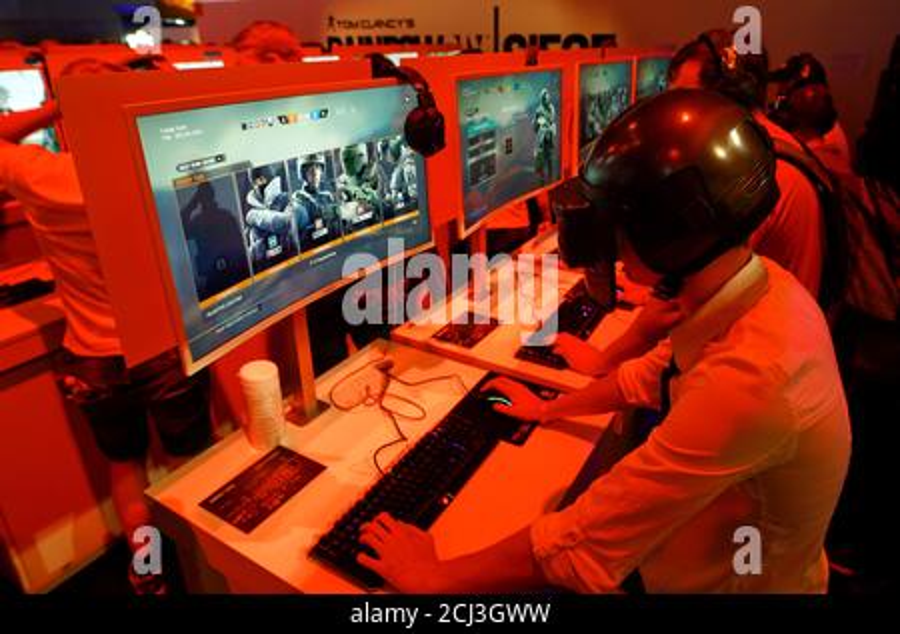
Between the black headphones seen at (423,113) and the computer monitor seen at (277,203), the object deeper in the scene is the black headphones.
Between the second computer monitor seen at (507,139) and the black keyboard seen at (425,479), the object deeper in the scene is the second computer monitor.
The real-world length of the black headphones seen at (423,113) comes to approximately 0.21m.
